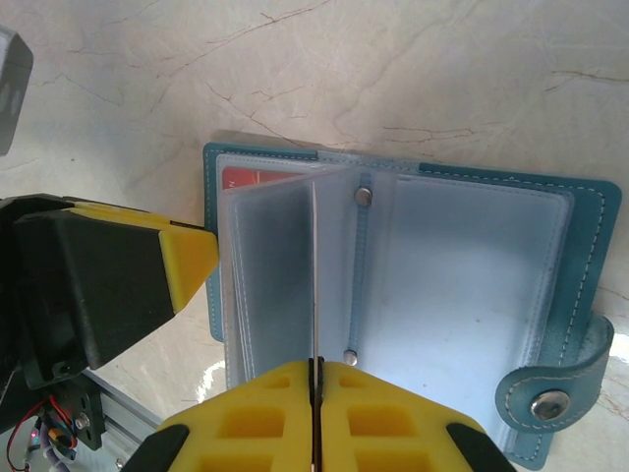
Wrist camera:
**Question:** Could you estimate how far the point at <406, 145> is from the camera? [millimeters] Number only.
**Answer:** 139

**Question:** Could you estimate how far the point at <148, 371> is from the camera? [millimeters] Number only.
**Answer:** 277

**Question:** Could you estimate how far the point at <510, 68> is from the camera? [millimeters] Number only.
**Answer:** 116

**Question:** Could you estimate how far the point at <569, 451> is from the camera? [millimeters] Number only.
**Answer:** 136

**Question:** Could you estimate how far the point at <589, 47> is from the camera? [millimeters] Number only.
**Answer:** 105

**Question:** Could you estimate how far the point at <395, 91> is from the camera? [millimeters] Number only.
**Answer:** 136

